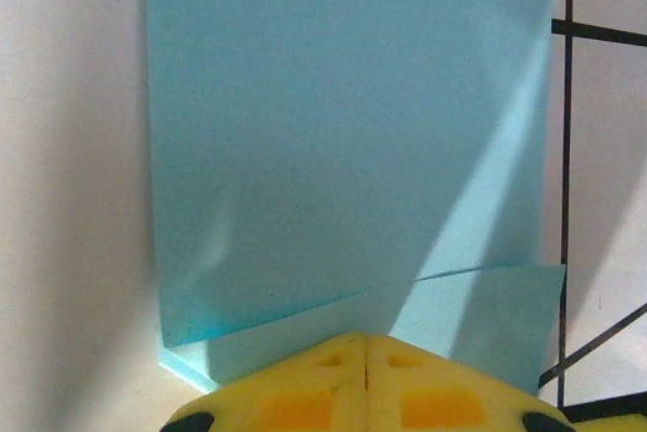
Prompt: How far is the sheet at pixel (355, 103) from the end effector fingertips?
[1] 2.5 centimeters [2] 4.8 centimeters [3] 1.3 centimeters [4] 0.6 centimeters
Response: 2

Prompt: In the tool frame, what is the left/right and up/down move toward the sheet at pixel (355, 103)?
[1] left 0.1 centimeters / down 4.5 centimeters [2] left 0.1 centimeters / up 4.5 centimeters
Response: 2

